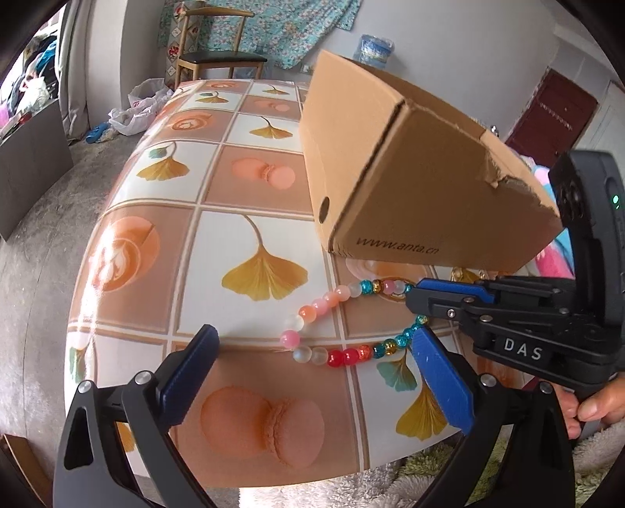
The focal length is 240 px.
does the tiled tablecloth at (250, 219) sit closer to the lens than the torn cardboard box at (391, 176) does
[1] No
[2] Yes
Answer: [1]
So how far away from us is the spot at (306, 283) in this picture?
[1] 15.2 cm
[2] 10.3 cm
Answer: [1]
Depth reading at the spot at (484, 263)?
[1] 20.8 cm
[2] 83.5 cm
[3] 33.1 cm
[4] 52.6 cm
Answer: [1]
quick check: the spot at (426, 230) or the spot at (252, 405) closer to cam?
[1] the spot at (426, 230)
[2] the spot at (252, 405)
Answer: [2]
Please determine how far apart the torn cardboard box at (391, 176) and the tiled tablecloth at (250, 219) are.
[1] 3.3 cm
[2] 18.4 cm
[3] 10.3 cm
[4] 5.8 cm
Answer: [3]
Need to know how much deeper the spot at (470, 246) is than the spot at (341, 159).
[1] 1.0 cm
[2] 1.8 cm
[3] 3.4 cm
Answer: [3]
Could you tell me how far apart the spot at (252, 405) and the spot at (341, 159) really are?
[1] 133.9 cm
[2] 30.9 cm
[3] 64.3 cm
[4] 14.9 cm
Answer: [4]
How far away from the viewer does the spot at (415, 248) sit?
[1] 16.9 cm
[2] 8.8 cm
Answer: [1]
